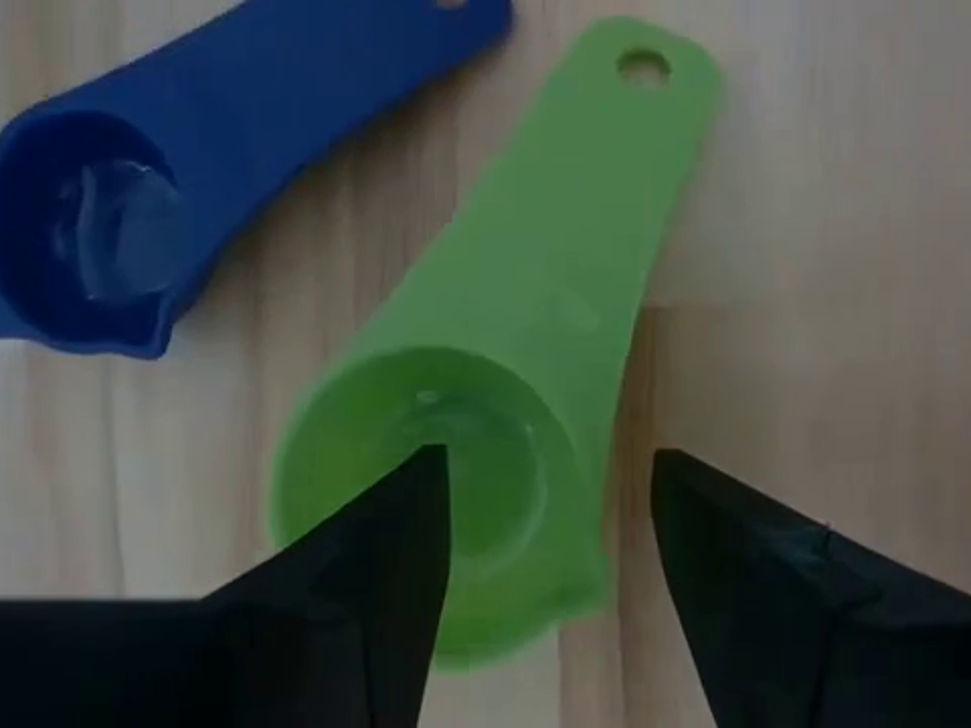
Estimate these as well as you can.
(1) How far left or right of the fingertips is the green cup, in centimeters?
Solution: Left: 1.5 centimeters.
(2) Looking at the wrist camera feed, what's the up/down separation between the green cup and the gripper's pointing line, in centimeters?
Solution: Up: 2.0 centimeters.
